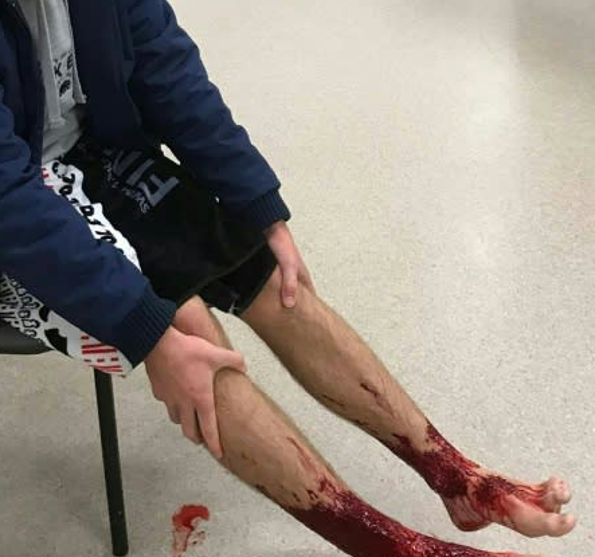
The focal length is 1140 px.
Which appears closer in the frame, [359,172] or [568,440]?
[568,440]

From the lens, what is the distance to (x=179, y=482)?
5.46ft

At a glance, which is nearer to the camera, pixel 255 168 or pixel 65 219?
pixel 65 219

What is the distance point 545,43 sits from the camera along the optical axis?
306 cm

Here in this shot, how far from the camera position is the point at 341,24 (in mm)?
3272

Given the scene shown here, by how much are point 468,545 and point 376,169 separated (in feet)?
3.76

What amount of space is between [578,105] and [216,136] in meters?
1.46

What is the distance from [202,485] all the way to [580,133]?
4.46 feet

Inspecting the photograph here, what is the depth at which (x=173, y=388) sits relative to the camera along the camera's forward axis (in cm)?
126

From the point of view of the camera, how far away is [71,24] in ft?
4.50

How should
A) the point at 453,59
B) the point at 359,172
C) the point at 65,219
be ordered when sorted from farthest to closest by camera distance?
the point at 453,59
the point at 359,172
the point at 65,219

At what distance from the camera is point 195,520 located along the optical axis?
160 centimetres

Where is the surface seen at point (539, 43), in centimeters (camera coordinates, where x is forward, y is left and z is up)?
(306, -65, 63)

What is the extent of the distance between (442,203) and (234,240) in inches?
38.5

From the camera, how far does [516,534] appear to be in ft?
5.06

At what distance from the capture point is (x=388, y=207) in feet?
7.66

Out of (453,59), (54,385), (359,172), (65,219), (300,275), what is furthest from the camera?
(453,59)

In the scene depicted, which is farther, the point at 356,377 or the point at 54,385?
the point at 54,385

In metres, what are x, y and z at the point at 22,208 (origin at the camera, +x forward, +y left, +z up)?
(1.20, 0.29, 0.07)

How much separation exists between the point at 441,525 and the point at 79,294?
634 mm

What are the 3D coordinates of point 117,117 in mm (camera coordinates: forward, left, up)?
(1449, 230, 206)

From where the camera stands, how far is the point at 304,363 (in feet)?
4.76

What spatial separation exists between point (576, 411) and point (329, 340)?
519mm
